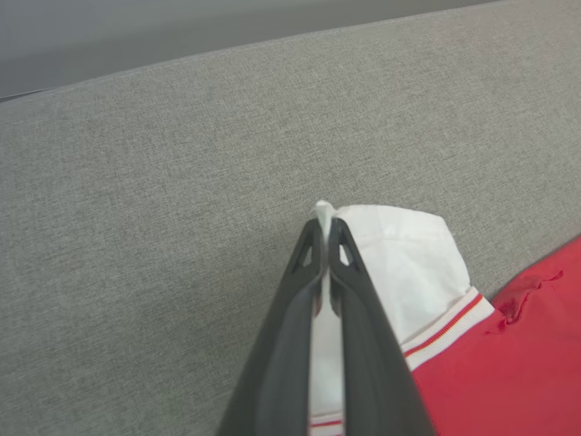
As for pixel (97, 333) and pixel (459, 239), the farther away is pixel (459, 239).
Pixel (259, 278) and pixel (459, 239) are 132 mm apart.
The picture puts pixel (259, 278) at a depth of 165 mm.
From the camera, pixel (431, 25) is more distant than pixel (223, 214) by 66 mm.
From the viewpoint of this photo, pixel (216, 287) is 162 mm away.
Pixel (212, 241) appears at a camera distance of 167 mm.
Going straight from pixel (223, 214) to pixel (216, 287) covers 40 mm.
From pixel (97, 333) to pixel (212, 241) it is 70 mm.
